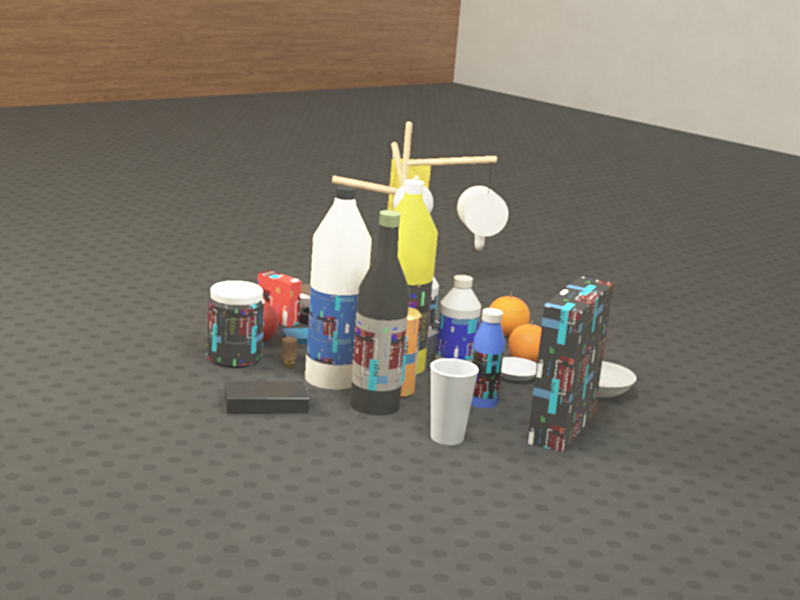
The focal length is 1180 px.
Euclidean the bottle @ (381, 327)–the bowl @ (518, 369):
0.4 m
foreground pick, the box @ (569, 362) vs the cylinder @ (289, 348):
the box
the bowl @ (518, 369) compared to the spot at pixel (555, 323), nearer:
the spot at pixel (555, 323)
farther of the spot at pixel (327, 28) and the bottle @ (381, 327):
the spot at pixel (327, 28)
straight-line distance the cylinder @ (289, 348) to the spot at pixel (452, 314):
0.3 m
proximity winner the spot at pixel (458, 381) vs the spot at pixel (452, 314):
the spot at pixel (458, 381)
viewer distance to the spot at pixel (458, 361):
1.7 m
